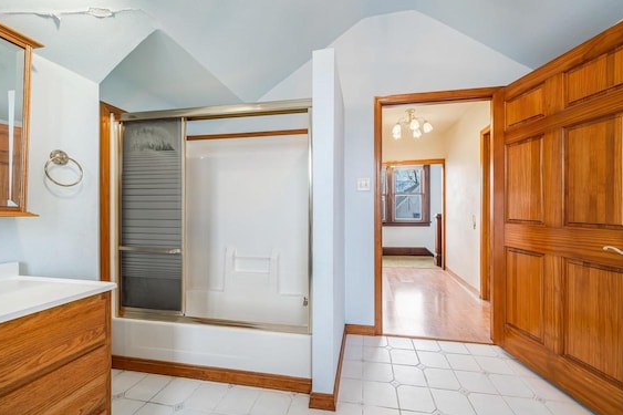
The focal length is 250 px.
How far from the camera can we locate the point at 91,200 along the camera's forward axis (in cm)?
150

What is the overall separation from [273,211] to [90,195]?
1268 millimetres

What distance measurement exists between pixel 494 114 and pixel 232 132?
223 centimetres

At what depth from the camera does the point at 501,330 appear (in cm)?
185

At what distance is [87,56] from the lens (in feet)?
4.59

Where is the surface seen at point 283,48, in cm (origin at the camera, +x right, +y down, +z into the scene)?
(-21, -129, 208)

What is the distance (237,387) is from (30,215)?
134 cm

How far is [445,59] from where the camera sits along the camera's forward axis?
2.09 meters

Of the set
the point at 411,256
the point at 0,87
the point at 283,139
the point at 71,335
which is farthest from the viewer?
the point at 411,256

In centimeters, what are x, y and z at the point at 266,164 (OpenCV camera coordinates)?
(-41, -40, 239)

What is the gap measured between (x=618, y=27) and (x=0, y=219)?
2924 millimetres

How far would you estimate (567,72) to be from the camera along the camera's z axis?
4.60 feet

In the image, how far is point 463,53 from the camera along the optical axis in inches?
80.6

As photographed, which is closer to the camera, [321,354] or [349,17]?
[321,354]

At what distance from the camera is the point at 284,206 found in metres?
2.38

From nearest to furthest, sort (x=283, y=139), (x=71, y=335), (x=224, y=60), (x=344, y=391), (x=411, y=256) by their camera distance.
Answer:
1. (x=71, y=335)
2. (x=344, y=391)
3. (x=224, y=60)
4. (x=283, y=139)
5. (x=411, y=256)

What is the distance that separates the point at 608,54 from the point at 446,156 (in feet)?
10.8

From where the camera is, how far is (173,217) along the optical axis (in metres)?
1.83

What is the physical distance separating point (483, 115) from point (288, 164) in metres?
2.44

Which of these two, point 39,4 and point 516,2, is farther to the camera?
point 516,2

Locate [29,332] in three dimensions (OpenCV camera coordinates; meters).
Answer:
(-0.83, 0.37, 0.80)

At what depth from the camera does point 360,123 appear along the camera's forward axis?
2242 mm

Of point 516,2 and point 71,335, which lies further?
point 516,2
